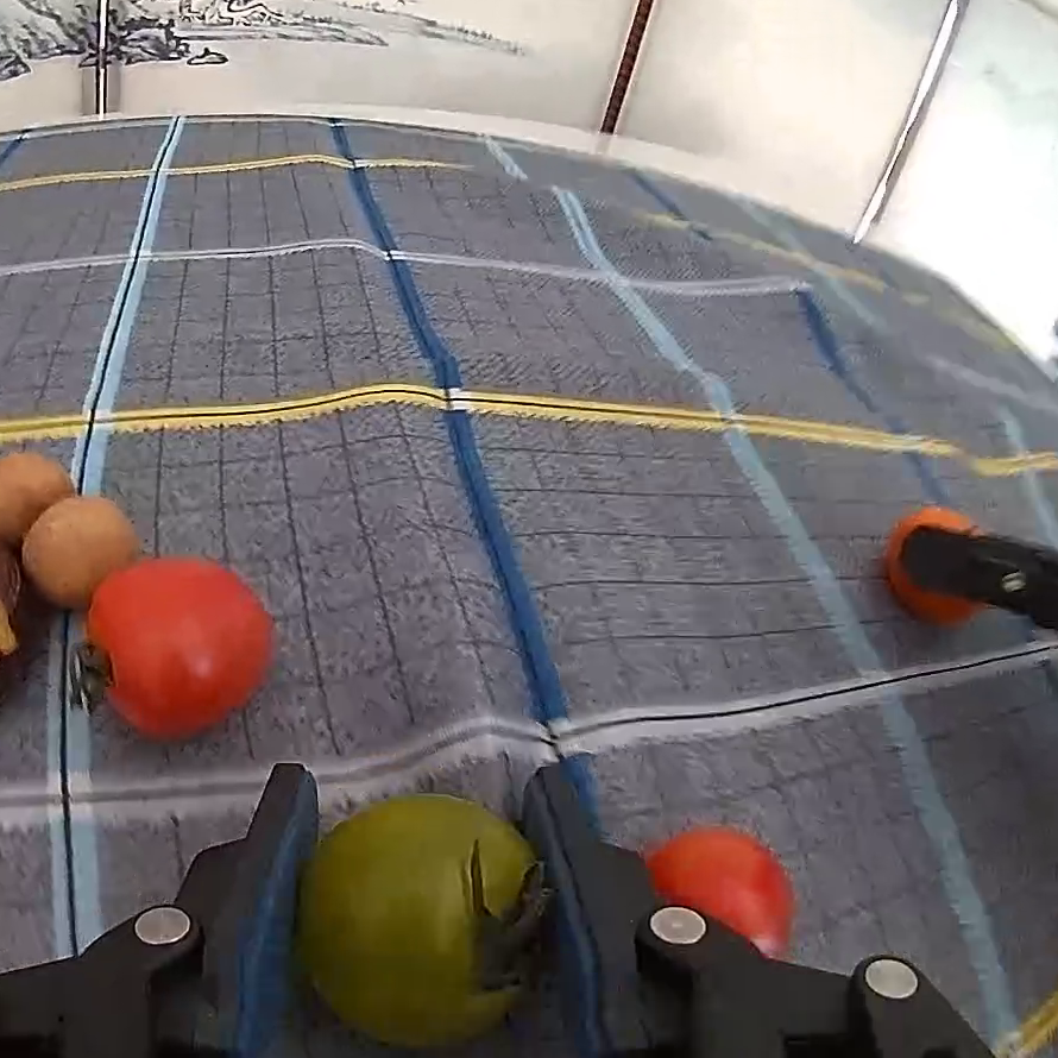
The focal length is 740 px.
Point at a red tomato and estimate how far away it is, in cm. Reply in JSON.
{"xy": [186, 637], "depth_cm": 11.9}
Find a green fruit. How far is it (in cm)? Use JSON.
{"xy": [423, 895], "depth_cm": 8.9}
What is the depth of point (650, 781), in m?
0.144
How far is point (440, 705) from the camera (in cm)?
14.6
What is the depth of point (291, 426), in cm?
19.5
